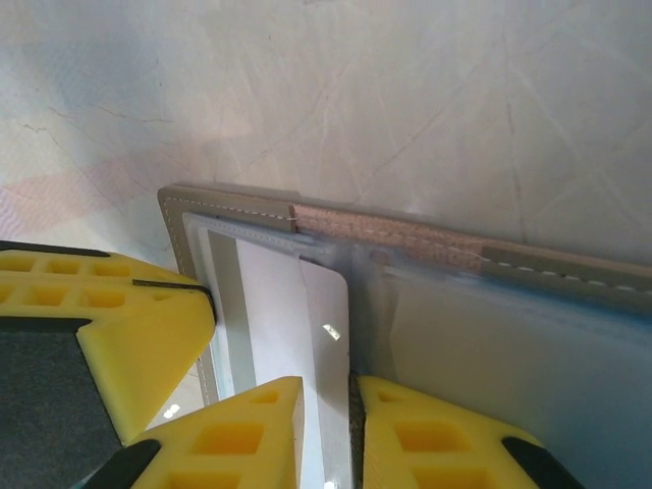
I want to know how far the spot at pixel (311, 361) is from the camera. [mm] ~103 millimeters.
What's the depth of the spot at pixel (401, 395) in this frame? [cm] ~7.8 centimeters.
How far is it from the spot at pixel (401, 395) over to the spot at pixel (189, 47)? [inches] ~3.6 inches.
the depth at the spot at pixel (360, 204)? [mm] ~82 millimeters.
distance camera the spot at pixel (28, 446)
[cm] ~8.8 centimeters.
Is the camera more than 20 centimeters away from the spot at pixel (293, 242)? No.
